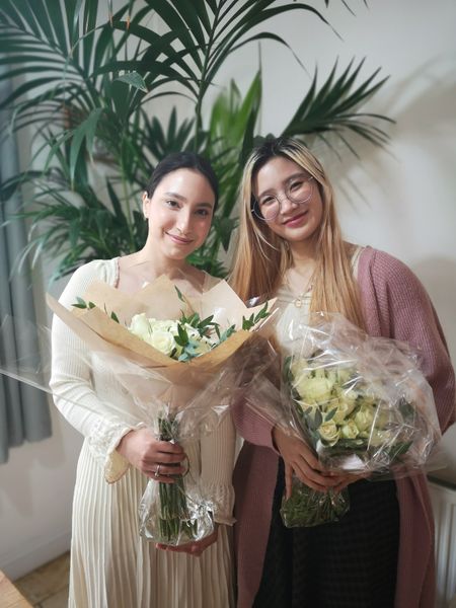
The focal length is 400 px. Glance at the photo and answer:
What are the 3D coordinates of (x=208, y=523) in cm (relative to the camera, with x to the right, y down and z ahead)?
(-5, 51, 94)

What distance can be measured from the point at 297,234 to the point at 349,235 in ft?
2.59

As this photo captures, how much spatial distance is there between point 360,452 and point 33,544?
197cm

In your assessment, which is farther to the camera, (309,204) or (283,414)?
(309,204)

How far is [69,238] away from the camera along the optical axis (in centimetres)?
166

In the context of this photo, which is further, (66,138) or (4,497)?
(4,497)

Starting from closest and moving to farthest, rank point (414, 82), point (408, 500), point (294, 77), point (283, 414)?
point (283, 414) < point (408, 500) < point (414, 82) < point (294, 77)

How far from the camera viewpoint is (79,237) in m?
1.67

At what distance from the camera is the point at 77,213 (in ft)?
5.43

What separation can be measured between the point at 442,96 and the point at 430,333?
0.99m

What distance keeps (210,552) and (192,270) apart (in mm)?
791

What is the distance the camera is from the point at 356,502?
1.07 meters

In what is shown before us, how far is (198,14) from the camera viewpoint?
1.17 meters

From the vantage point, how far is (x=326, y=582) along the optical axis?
109 cm

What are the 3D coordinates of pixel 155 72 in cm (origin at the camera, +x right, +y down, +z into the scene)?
(-21, -67, 117)

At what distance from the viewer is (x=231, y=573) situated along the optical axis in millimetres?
1188

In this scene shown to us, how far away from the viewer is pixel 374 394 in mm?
783

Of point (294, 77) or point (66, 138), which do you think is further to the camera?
point (294, 77)

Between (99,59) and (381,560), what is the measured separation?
1.80 meters

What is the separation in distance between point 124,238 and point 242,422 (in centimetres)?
105

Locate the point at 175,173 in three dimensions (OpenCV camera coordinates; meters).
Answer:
(-0.14, -0.34, 1.06)

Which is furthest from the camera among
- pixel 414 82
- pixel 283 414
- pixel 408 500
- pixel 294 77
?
pixel 294 77

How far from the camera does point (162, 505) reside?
902 millimetres
